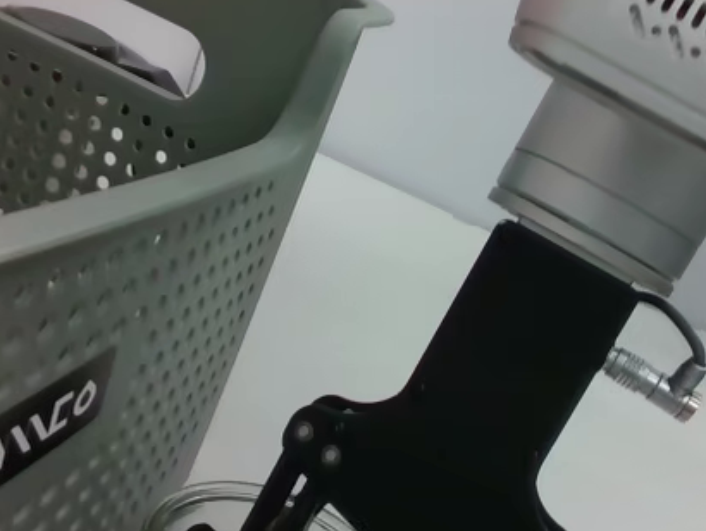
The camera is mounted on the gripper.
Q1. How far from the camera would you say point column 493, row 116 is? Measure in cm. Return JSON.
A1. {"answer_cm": 82.3}

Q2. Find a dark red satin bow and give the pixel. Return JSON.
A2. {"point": null}

